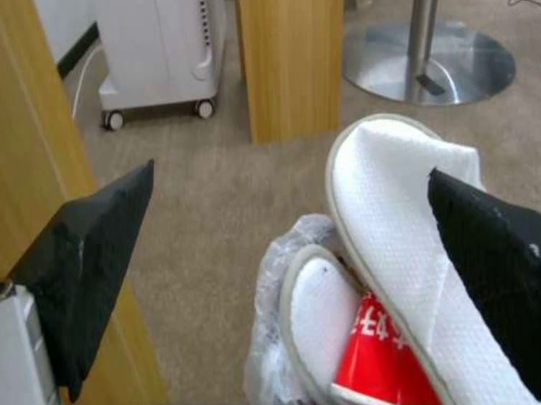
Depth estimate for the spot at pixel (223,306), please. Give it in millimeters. 625mm.
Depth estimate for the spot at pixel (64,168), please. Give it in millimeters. 181mm.
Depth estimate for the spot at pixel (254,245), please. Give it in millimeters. 710mm.
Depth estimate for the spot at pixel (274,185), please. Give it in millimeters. 822mm.
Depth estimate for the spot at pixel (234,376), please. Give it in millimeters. 545mm.
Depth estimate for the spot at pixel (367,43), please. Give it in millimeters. 1275mm.
